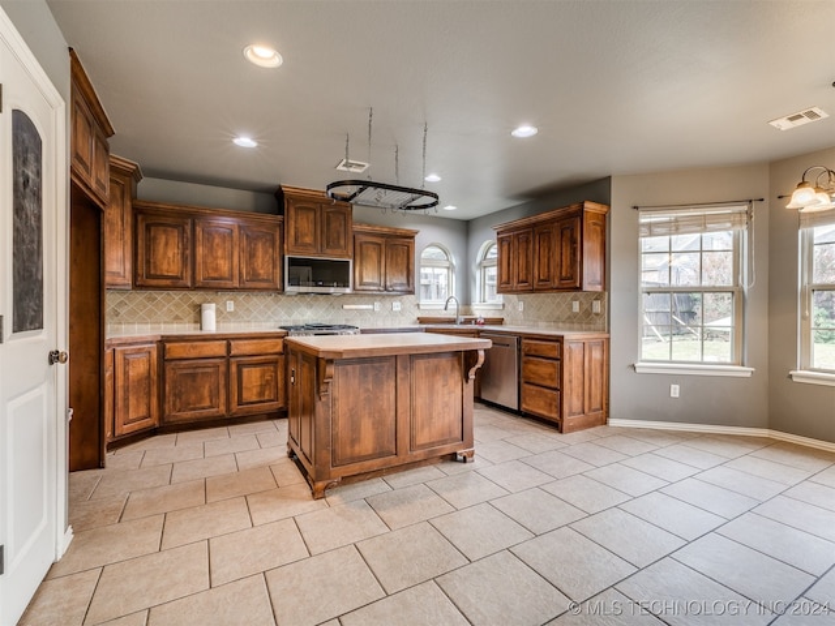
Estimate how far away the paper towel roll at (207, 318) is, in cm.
433.6
